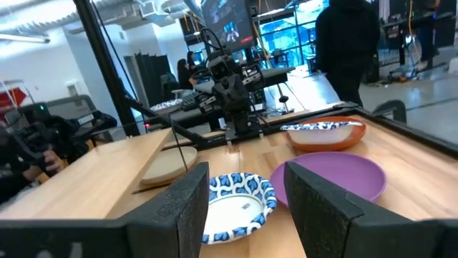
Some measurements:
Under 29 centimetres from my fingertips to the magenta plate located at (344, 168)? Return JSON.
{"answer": false}
